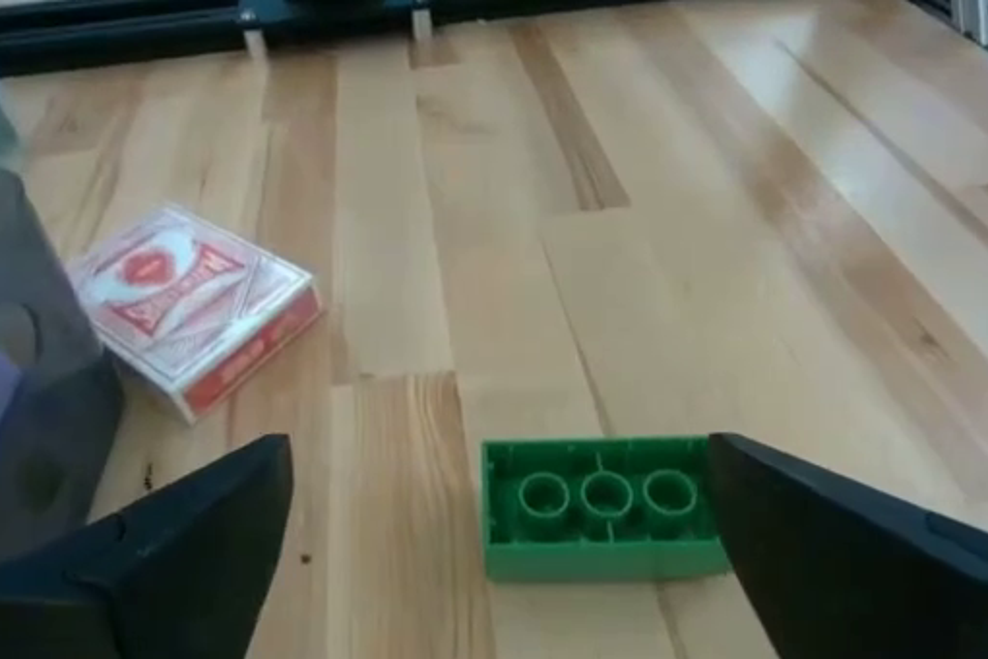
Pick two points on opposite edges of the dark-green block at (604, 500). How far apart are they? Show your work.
Actual size ≈ 3.6 cm
Edge pixels: (603, 440), (606, 580)
Size in the image = √((606 − 603)² + (580 − 440)²) = 140 px
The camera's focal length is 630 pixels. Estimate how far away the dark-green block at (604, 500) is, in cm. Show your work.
Distance = focal length × actual size ÷ size in the image = 630 × 3.6 ÷ 140 = 16.2 cm
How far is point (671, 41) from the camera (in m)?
0.38
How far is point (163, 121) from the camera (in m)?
0.35
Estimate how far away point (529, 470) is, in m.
0.17
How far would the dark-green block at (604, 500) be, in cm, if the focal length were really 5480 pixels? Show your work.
Distance = focal length × actual size ÷ size in the image = 5480 × 3.6 ÷ 140 = 140.9 cm
